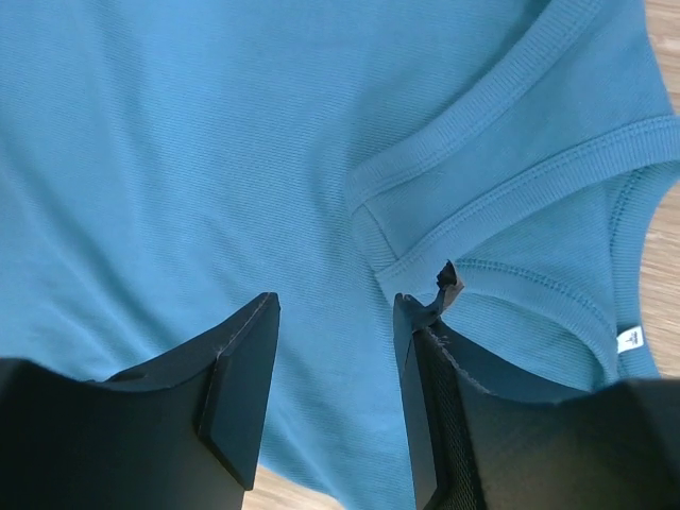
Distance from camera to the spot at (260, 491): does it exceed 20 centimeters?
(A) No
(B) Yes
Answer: (B) Yes
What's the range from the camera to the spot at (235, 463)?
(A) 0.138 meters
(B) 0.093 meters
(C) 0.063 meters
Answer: (B) 0.093 meters
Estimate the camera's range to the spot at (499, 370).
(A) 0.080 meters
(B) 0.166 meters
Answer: (A) 0.080 meters
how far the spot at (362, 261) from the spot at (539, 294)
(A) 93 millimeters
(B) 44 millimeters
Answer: (A) 93 millimeters
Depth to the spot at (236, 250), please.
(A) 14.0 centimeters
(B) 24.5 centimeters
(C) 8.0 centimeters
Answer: (B) 24.5 centimeters
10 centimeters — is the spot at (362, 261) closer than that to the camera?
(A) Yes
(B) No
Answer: (B) No
